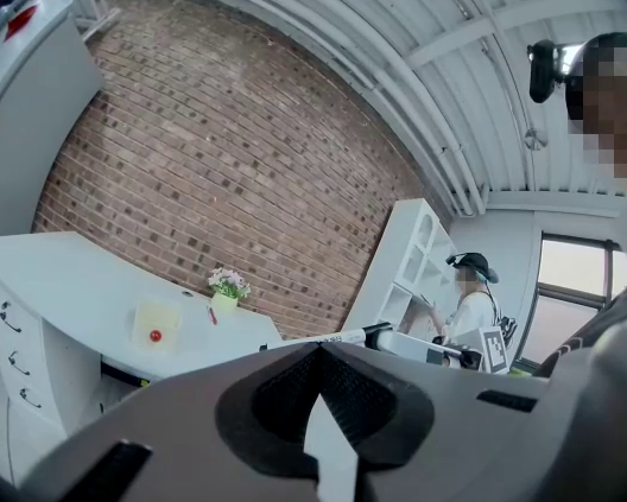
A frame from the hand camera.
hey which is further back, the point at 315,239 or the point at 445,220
The point at 445,220
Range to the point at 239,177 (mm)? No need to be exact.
899 mm
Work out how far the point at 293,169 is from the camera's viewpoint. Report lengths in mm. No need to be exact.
1030 mm
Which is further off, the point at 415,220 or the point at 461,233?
The point at 461,233
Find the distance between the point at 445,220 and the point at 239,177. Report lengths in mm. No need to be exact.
2387 mm
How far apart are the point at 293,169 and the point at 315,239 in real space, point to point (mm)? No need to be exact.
456 mm
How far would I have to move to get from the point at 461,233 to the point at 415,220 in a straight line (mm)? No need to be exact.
1436 mm
